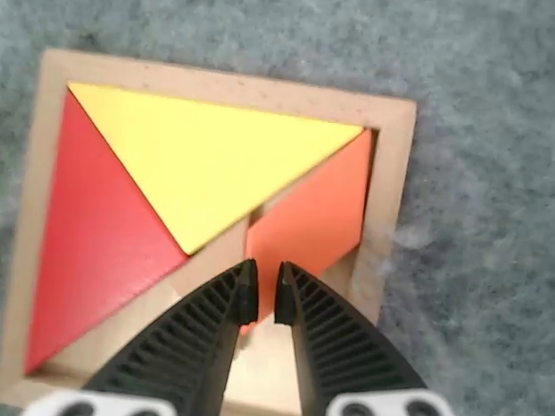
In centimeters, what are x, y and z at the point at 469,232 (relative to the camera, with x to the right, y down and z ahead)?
(6.2, 0.8, 13.0)

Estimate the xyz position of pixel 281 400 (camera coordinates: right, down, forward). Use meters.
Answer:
(0.002, 0.065, 0.136)

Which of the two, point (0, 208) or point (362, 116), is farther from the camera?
point (0, 208)

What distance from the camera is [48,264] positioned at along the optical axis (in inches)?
5.38

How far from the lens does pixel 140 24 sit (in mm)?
141

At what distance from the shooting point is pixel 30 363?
0.454 ft

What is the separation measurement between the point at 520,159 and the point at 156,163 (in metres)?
0.117

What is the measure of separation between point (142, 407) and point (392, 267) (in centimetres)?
8.8

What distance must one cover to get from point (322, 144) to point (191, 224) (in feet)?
0.161

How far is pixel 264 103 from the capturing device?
12.9 centimetres

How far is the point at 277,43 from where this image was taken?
0.137m

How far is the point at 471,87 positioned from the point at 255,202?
7.9 cm

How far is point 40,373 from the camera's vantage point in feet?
0.465

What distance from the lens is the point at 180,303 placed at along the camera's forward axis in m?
0.102

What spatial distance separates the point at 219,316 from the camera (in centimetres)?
10.1

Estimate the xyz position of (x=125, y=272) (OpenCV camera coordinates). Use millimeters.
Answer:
(-49, 21, 133)

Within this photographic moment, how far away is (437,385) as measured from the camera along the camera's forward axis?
5.20 inches

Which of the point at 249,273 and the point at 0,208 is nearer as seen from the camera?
the point at 249,273

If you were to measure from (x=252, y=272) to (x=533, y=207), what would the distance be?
9.2 cm

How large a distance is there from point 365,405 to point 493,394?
0.083m
